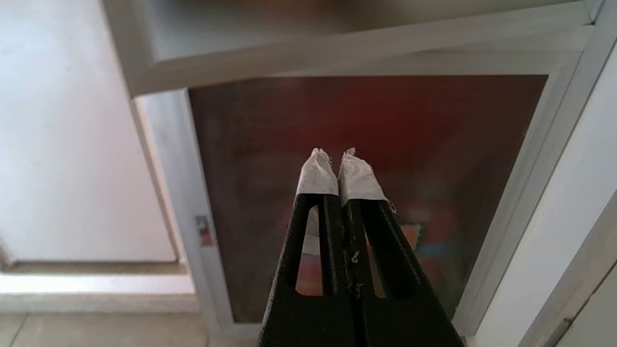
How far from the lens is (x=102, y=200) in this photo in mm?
1060

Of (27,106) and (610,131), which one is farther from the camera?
(27,106)

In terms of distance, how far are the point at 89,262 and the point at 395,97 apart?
1056 millimetres

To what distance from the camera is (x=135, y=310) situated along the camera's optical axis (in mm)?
1299

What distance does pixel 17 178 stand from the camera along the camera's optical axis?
1014 millimetres

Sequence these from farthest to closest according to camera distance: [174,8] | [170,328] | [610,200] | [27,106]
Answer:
1. [170,328]
2. [27,106]
3. [610,200]
4. [174,8]

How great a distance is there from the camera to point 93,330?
125.8 cm

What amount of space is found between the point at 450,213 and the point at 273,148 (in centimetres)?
36.2

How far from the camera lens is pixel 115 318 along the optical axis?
129.1 cm

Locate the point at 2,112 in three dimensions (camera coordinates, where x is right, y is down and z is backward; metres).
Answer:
(-0.675, -0.134, -0.894)

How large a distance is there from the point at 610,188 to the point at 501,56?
0.238 m

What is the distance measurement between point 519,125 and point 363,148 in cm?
24.9

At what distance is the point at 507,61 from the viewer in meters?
0.594

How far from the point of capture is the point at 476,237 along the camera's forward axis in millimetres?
832

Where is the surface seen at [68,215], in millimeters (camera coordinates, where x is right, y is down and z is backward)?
(-648, 114, -1098)

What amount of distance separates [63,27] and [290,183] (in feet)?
1.731

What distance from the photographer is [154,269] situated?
1211 mm

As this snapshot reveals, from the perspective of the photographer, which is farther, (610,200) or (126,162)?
(126,162)

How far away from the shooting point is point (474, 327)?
1032mm

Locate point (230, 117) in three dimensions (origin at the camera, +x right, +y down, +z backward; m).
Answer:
(-0.125, -0.088, -0.660)

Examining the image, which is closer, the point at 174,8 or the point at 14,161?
the point at 174,8

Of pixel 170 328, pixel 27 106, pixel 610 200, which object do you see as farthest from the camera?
pixel 170 328

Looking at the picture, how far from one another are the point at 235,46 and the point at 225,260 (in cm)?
56.4
